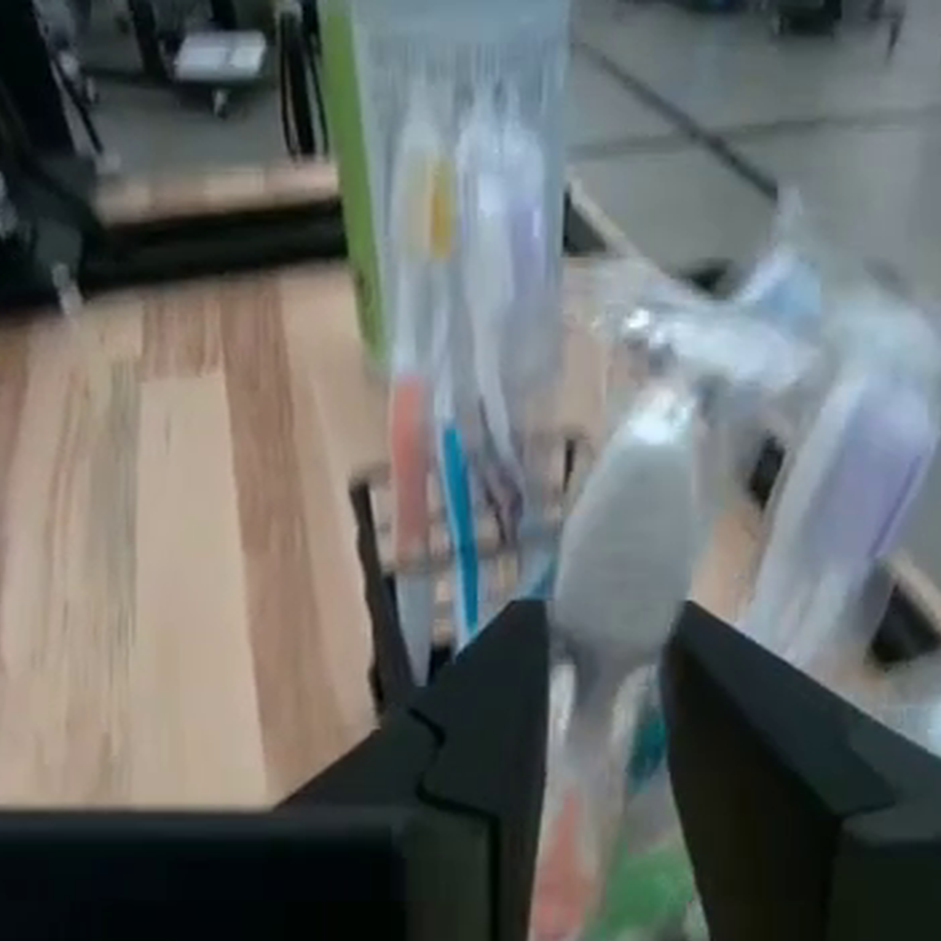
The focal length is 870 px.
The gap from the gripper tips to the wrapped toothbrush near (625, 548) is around 17 mm.
